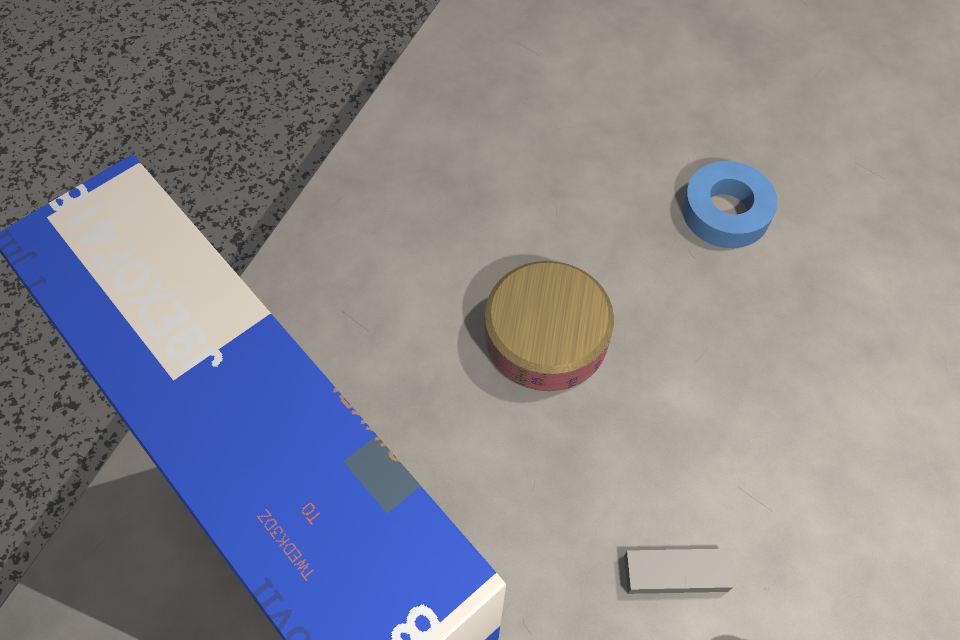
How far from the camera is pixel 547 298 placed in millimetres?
589

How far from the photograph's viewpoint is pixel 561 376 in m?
0.572

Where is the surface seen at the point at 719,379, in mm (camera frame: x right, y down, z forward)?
(161, 40, 600)

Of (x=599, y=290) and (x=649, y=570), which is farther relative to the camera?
(x=599, y=290)

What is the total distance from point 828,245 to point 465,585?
19.28 inches

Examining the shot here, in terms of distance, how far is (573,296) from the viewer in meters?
0.590

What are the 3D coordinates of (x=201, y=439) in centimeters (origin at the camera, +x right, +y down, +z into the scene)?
(-8.7, 3.7, 28.0)

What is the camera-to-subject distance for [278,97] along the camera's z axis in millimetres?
1726

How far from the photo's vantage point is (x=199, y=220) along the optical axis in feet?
5.205

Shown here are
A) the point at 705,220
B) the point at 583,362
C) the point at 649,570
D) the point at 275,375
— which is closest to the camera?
the point at 275,375

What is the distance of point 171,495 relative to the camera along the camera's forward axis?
56.0 centimetres

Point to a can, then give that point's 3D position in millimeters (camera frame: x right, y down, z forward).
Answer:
(548, 325), at (44, 4, 580)

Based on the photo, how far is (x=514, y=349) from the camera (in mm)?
571

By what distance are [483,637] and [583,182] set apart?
0.435 meters

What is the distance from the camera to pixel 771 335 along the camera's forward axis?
61.7cm

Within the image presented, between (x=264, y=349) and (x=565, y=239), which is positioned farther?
(x=565, y=239)

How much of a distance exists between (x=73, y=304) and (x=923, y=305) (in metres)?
0.556

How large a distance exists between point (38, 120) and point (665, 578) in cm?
159.7
